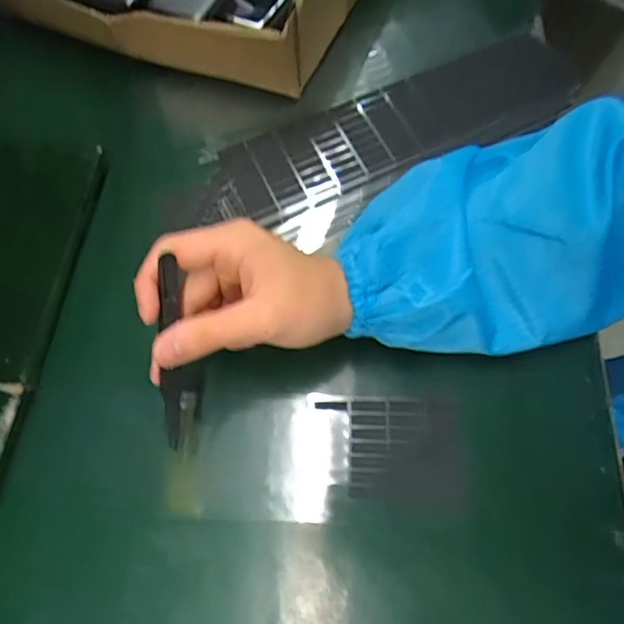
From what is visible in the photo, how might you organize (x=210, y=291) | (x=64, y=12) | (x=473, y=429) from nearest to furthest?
(x=210, y=291) → (x=473, y=429) → (x=64, y=12)

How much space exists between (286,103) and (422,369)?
0.25 m

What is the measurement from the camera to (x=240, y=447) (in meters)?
0.34

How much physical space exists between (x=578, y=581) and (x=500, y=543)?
0.05 m

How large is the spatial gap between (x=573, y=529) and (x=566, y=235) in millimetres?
176

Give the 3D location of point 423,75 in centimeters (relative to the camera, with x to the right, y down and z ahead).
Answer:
(9.4, -19.9, 45.3)

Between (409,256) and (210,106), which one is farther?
(210,106)

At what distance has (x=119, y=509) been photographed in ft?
1.07

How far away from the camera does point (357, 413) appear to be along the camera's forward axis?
350 mm

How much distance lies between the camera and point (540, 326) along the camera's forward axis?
1.126ft

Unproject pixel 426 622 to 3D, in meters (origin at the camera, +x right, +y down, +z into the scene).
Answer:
(0.065, 0.176, 0.307)

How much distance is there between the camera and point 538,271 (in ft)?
1.11

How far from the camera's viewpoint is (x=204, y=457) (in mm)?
340

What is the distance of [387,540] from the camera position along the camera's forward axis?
12.64 inches

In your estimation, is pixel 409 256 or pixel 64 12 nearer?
pixel 409 256

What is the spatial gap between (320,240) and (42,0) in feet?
0.99

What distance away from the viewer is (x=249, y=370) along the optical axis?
361mm

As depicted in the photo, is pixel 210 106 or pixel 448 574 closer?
pixel 448 574

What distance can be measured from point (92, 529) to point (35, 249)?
0.883ft

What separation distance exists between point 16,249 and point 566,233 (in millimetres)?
445

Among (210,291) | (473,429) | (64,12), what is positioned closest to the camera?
(210,291)

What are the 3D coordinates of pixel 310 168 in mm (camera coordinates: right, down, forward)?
(-1, -112, 421)

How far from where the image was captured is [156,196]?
433mm
